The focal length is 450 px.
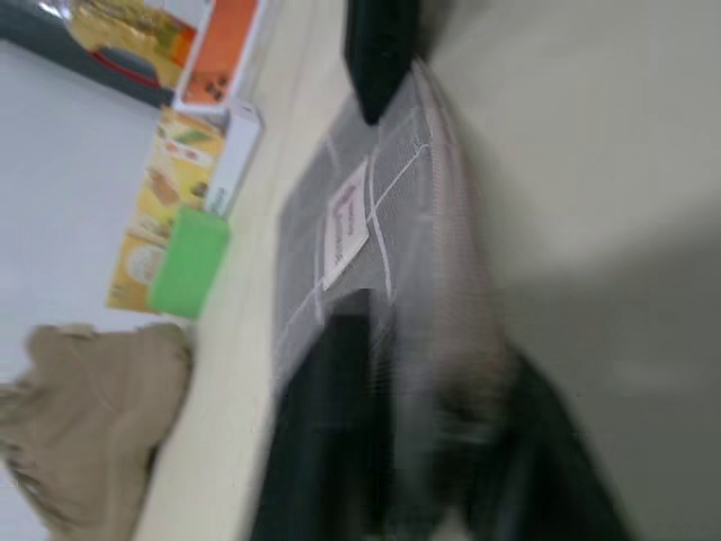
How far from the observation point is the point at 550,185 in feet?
0.326

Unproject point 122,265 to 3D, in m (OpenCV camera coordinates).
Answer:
(-0.248, -0.008, 0.464)

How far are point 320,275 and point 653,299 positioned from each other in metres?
0.114

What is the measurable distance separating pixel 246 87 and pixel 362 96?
0.413 metres

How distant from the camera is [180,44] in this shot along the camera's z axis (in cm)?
63.1

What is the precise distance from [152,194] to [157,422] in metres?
0.219

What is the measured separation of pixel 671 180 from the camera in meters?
0.077

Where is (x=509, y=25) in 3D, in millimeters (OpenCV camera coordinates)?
(45, -75, 133)

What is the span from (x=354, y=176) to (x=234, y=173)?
30.6 cm

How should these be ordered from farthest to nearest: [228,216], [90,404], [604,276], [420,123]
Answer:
1. [228,216]
2. [90,404]
3. [420,123]
4. [604,276]

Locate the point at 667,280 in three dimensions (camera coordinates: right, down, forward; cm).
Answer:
(5.2, 0.1, 7.4)

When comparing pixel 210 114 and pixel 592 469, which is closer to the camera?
pixel 592 469

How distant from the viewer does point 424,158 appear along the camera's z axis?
0.126 meters

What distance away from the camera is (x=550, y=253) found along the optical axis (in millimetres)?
95

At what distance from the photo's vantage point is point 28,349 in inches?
14.04

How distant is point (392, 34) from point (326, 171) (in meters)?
0.076

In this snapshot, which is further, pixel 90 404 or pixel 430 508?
pixel 90 404

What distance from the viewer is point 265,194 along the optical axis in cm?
37.0

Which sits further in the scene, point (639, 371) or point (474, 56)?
point (474, 56)

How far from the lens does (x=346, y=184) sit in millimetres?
190

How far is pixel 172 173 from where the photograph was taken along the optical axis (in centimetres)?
44.1

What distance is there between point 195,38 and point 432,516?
72.9 cm

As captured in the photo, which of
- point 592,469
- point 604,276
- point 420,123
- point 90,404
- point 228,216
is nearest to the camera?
point 592,469
